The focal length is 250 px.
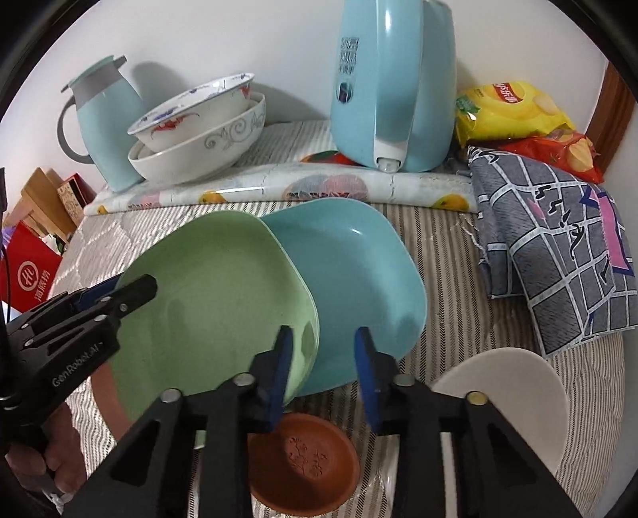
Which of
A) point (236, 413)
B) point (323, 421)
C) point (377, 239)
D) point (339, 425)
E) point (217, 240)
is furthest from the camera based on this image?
point (377, 239)

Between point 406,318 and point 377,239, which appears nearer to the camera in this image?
point 406,318

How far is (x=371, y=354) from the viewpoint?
0.094 meters

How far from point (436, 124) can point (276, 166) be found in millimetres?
173

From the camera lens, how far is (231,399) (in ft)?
0.214

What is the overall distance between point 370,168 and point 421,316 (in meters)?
0.152

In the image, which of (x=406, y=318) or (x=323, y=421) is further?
(x=406, y=318)

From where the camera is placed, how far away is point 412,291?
15.7 cm

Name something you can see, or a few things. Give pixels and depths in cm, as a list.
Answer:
- green plate (215, 287): 16.1 cm
- blue plate (359, 271): 18.7 cm

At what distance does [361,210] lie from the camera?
19.2cm

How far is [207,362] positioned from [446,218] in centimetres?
23.9

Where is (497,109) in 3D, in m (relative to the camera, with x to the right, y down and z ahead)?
(0.205, -0.192, 0.188)

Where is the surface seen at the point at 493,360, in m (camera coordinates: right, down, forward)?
(0.088, 0.047, 0.100)

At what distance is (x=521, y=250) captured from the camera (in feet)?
0.443

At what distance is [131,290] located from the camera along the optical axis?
0.123m

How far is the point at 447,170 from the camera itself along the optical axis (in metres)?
0.234

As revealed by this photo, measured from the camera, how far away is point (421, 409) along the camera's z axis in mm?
62

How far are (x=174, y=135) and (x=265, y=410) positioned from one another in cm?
26.2
